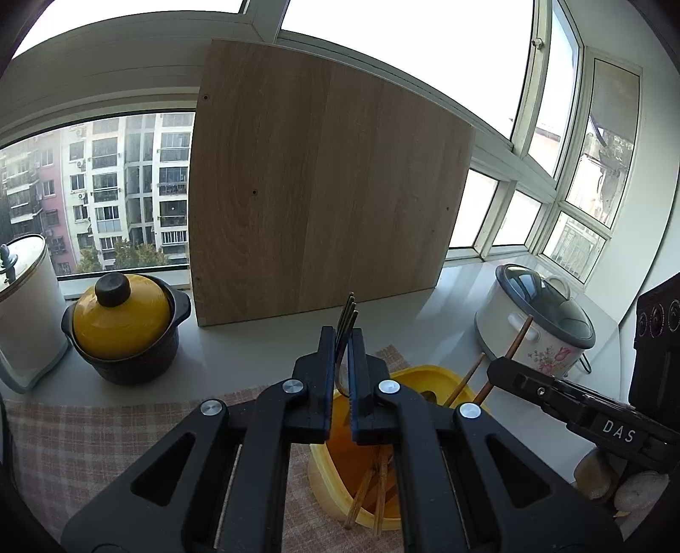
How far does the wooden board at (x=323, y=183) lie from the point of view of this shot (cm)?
36.9cm

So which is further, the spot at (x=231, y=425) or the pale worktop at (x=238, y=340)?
The pale worktop at (x=238, y=340)

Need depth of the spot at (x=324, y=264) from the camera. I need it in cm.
43.4cm

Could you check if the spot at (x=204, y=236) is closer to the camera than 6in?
No

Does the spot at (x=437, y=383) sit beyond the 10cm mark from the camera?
Yes

